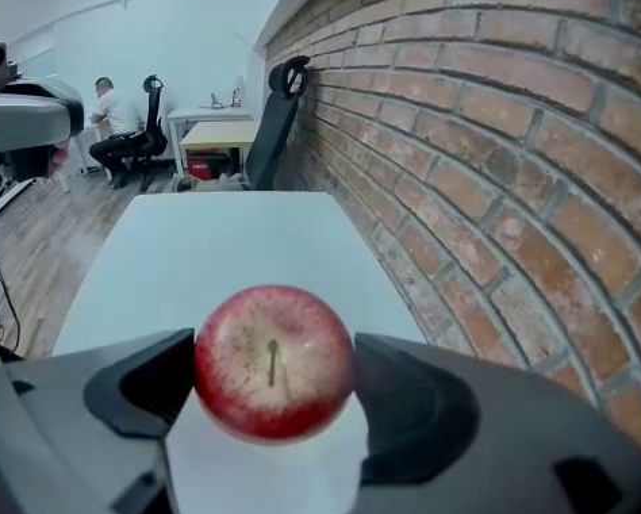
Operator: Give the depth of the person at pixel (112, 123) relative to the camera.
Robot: 1.050 metres.
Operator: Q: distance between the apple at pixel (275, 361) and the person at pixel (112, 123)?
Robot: 2.481 metres.
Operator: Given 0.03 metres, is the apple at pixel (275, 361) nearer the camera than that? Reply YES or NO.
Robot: NO.
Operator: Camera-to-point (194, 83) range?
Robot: 1.461 metres.
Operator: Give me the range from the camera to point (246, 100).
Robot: 1.798 metres.
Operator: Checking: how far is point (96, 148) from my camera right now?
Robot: 1.024 metres.
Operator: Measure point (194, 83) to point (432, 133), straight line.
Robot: 2.529 metres.
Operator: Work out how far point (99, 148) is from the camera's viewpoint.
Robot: 1.038 metres.
